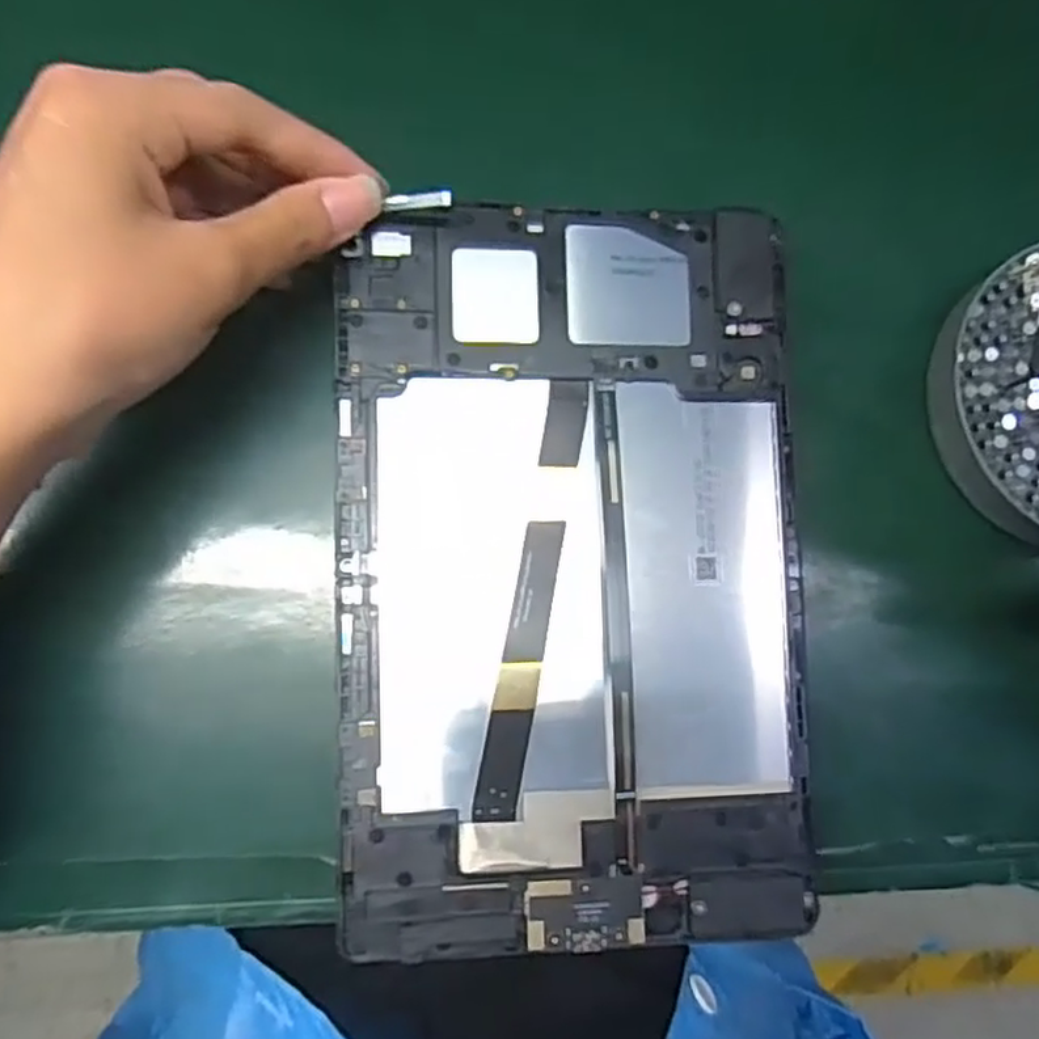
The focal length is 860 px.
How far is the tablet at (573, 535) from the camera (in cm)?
27.5
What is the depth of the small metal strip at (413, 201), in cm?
26.8
